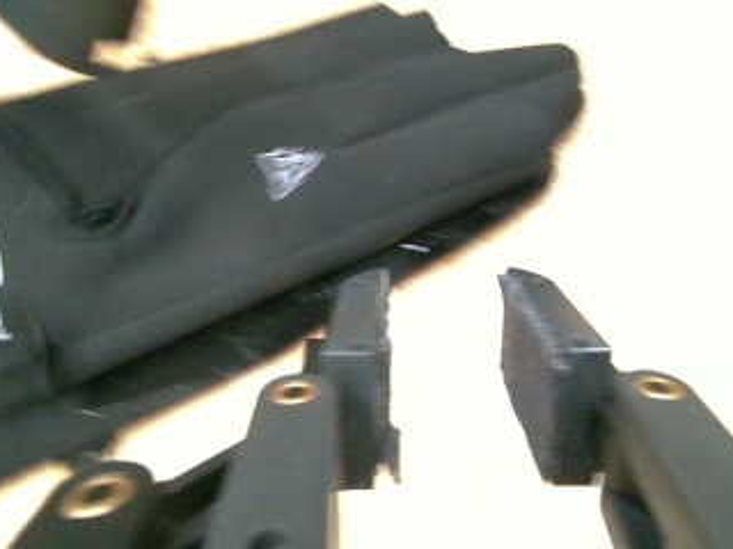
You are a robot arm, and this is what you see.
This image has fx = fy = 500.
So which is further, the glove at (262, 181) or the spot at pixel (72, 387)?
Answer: glove at (262, 181)
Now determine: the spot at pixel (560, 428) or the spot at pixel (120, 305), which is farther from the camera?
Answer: spot at pixel (120, 305)
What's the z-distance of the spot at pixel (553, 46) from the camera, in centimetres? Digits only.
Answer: 19.0
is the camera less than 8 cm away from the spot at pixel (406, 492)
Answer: No.
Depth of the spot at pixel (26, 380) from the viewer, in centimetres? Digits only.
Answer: 14.1
